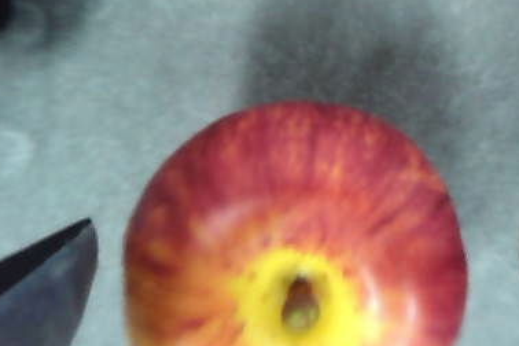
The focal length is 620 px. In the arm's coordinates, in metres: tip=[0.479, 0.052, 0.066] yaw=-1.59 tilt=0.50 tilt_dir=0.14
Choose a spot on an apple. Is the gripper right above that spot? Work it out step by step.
Apple: pixel (297, 261)
Going straight down, the gripper lands at: (317, 235)
Offset right in the picture ≈ -0.002 m
Offset up in the picture ≈ -0.004 m
Picture right, in the arm's axes = (cos(yaw), sin(yaw)) = (cos(-1.59), sin(-1.59)) = (-0.019, -1.000)
Picture up, in the arm's axes = (-sin(yaw), cos(yaw)) = (1.000, -0.019)
Move = offset right × picture right + offset up × picture up = -0.002 × (-0.019, -1.000) + (-0.004) × (1.000, -0.019) = (-0.004, 0.002) m
Target = tip + move = (0.479, 0.052) + (-0.004, 0.002) = (0.475, 0.054) m
Distance to move = √((-0.004)² + 0.002²) = 0.004 m
Lined up (within 0.02 m)? 0.004 < 0.02, so yes
